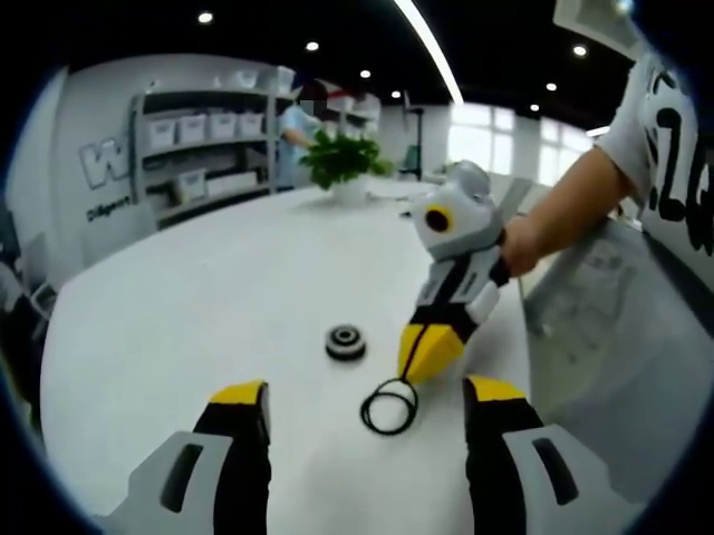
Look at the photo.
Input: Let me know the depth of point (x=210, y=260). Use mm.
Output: 453 millimetres
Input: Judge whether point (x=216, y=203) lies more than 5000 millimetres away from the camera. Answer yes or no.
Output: no
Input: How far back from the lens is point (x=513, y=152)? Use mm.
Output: 3691 millimetres
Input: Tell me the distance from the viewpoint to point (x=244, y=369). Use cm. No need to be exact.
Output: 21 centimetres
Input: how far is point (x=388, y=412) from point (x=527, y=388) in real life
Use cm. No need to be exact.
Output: 15 centimetres
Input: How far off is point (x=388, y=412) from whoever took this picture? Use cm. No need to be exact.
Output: 18 centimetres
